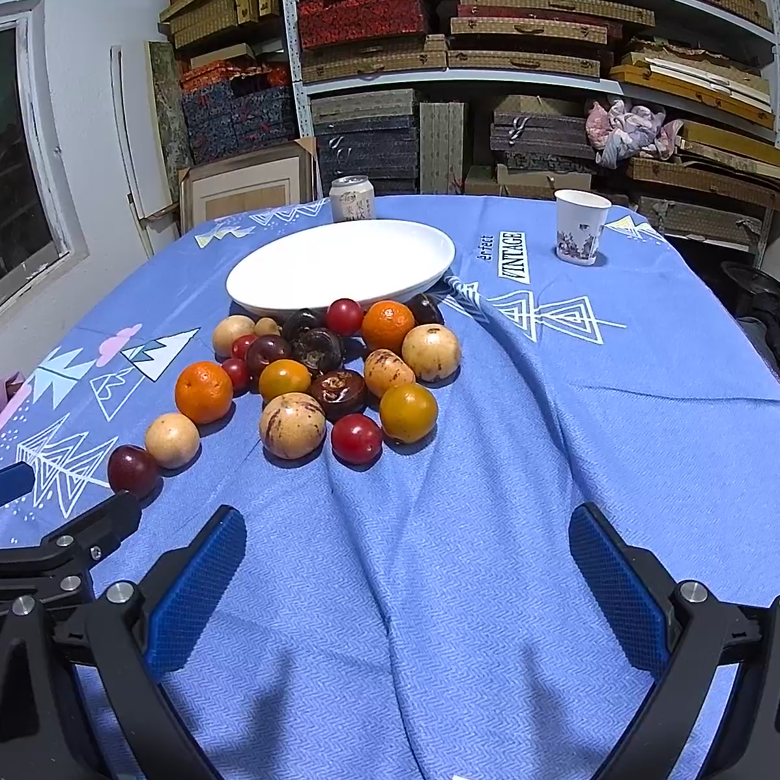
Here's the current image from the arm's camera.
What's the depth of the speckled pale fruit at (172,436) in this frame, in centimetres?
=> Maybe 24.2 cm.
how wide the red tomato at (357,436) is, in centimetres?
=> The red tomato at (357,436): about 3.2 cm.
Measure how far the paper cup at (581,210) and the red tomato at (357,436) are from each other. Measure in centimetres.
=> It's about 37.1 cm.
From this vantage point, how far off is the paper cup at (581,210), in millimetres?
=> The depth is 400 mm.
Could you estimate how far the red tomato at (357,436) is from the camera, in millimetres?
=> The depth is 238 mm.
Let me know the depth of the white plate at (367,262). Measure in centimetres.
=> That's 46.8 cm.
